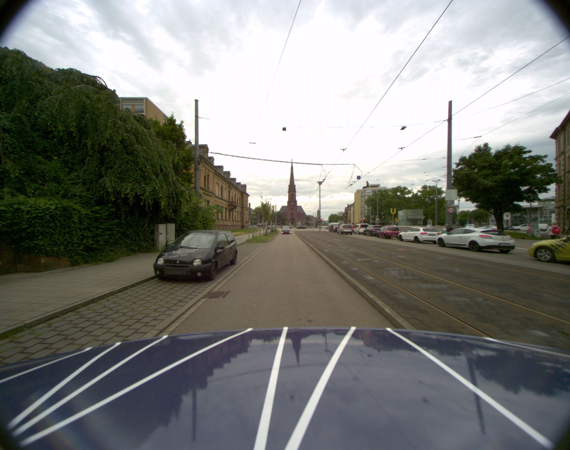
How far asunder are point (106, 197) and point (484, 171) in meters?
34.8

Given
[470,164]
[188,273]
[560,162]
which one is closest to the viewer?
[188,273]

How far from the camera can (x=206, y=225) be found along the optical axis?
16.3 meters

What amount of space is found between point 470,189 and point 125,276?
34.5 metres

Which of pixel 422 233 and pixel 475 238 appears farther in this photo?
pixel 422 233

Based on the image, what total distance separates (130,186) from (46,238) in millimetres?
3029

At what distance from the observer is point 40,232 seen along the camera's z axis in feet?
18.2

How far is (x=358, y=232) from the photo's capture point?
34.5m

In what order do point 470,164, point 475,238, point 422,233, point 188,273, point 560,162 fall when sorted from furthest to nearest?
1. point 560,162
2. point 470,164
3. point 422,233
4. point 475,238
5. point 188,273

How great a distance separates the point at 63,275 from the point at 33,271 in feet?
1.95

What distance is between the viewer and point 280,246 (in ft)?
52.1

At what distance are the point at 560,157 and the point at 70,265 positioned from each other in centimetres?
5397

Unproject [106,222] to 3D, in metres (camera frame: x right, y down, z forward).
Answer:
(-6.91, -0.17, 7.71)

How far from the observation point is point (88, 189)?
7.34 m

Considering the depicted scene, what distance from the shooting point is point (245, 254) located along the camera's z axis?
1168 cm

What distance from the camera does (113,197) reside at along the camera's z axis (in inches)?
296

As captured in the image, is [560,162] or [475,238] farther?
[560,162]

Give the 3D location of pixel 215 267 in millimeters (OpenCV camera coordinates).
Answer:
(-2060, 1167, 5868)

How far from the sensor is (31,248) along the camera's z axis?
5.45 m

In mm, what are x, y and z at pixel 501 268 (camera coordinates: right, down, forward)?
(7564, 1444, 7015)

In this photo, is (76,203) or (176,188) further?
(176,188)

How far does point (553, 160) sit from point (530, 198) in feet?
48.3

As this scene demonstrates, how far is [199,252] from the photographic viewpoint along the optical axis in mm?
7085
